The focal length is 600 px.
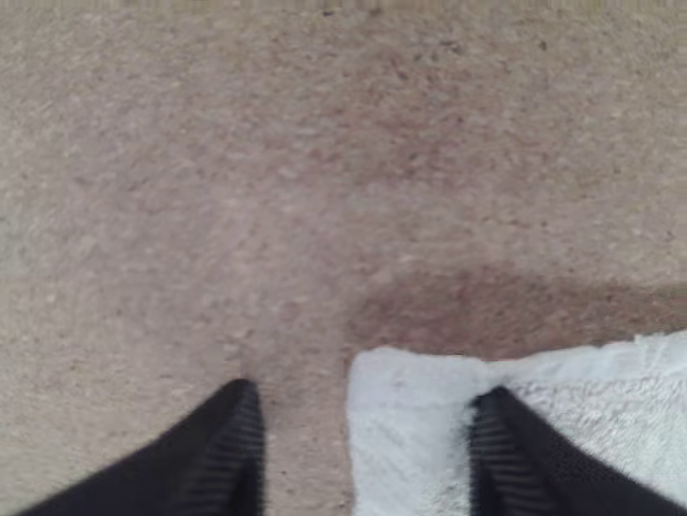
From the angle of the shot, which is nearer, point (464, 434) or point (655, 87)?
point (655, 87)

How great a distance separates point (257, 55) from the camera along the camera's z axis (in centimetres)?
8.5

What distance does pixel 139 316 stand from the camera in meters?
0.10

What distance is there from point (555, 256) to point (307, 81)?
1.94 inches

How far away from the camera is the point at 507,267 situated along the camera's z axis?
9.5 centimetres

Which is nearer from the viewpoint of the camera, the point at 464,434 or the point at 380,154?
the point at 380,154

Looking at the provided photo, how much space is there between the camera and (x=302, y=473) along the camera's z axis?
0.346ft

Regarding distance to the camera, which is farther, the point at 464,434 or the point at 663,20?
the point at 464,434

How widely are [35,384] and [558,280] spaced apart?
0.10 meters

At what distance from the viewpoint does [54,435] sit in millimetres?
103

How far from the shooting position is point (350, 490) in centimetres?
10.7

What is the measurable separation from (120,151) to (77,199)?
1.2 centimetres

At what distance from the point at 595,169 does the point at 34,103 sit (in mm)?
98

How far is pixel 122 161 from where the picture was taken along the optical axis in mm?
88

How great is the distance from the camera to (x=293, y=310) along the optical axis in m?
0.10

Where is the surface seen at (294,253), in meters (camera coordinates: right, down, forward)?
(-0.012, -0.002, 0.094)

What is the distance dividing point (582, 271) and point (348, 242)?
0.04 m

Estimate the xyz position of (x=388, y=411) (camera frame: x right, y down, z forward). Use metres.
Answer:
(0.003, 0.025, 0.101)

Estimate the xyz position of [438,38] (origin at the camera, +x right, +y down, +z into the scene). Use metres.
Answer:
(0.010, -0.035, 0.085)

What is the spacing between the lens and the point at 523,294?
0.10 metres

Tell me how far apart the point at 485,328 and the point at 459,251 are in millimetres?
14
